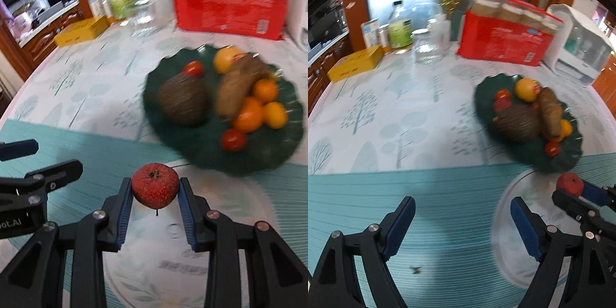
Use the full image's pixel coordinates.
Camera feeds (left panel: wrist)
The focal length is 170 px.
> Does the avocado seen at (x=182, y=101) have a width larger than 14 centimetres?
Options: Yes | No
No
> depth check: the small red speckled fruit seen at (x=155, y=186) vs the dark green leaf-shaped plate seen at (x=291, y=141), which is farther
Options: the dark green leaf-shaped plate | the small red speckled fruit
the dark green leaf-shaped plate
